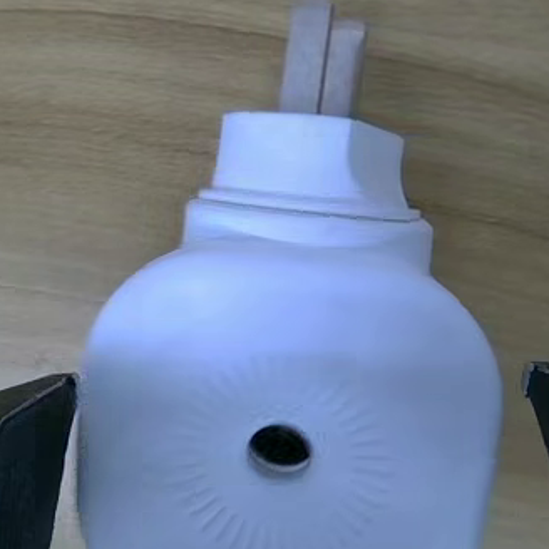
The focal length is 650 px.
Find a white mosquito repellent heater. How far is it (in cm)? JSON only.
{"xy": [290, 461], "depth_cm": 8.7}
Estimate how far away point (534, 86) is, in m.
0.110
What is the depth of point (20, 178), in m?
0.119
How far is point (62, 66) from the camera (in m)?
0.115
